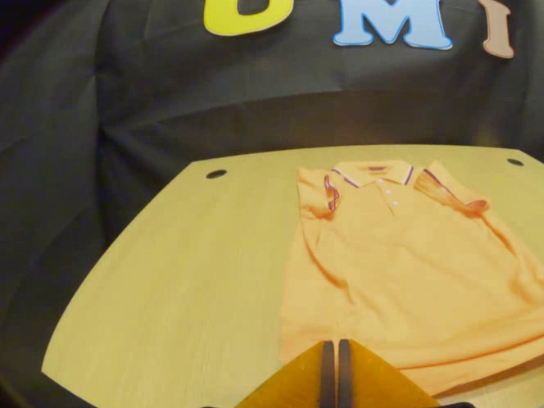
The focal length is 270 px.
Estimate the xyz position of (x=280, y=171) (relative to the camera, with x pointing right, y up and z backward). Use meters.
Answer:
(0.020, 0.093, -0.659)

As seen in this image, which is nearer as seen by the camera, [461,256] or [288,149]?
[461,256]

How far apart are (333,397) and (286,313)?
0.678 ft

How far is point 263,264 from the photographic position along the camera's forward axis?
1.181 feet

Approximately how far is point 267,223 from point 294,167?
26.8 centimetres

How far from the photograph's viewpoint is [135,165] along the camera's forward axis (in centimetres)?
98.6

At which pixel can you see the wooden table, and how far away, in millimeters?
(179, 287), 349 millimeters

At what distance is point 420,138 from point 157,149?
941 mm

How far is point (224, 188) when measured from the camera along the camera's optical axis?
626mm

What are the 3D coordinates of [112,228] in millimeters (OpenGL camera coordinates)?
(-721, -101, -1007)

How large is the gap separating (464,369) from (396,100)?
0.80 meters

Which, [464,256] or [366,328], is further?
[464,256]

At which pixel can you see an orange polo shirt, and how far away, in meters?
(415, 271), 0.276 meters

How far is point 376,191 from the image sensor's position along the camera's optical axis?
1.557 feet

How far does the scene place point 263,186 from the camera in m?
0.59

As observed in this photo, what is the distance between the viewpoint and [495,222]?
30.6 centimetres

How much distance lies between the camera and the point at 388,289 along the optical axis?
262 mm

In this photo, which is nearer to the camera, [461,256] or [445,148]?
[461,256]

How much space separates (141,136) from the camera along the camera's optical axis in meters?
0.92
